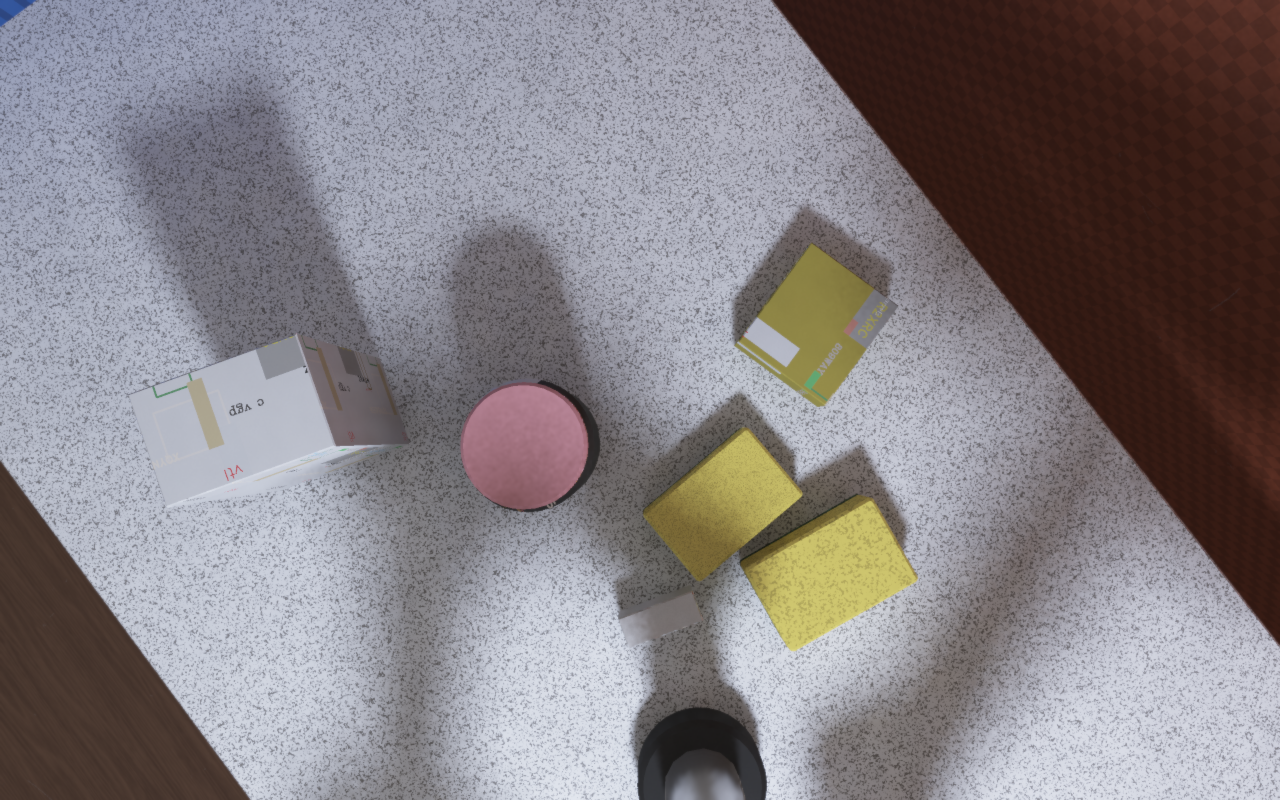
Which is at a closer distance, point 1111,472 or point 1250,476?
point 1111,472

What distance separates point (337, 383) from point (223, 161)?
239 mm

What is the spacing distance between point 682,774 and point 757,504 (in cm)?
17.9

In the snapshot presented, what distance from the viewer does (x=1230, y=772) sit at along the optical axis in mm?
638

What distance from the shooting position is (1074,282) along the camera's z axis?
88.6 centimetres

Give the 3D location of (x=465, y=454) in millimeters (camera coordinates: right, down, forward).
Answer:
(-103, 32, 539)

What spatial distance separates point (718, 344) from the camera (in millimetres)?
650

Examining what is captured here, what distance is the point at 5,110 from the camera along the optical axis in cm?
65.6

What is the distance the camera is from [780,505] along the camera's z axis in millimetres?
617

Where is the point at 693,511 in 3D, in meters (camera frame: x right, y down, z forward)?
(0.036, 0.076, 0.617)

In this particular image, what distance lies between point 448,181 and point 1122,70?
48.4 centimetres

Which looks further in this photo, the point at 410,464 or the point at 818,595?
the point at 410,464

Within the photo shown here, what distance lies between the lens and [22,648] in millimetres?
1491

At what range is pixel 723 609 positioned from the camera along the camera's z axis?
0.64m

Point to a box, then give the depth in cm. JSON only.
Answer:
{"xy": [266, 420], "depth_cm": 48.8}

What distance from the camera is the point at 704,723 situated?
607 millimetres

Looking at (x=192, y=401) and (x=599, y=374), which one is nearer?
(x=192, y=401)

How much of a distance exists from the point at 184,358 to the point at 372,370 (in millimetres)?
148
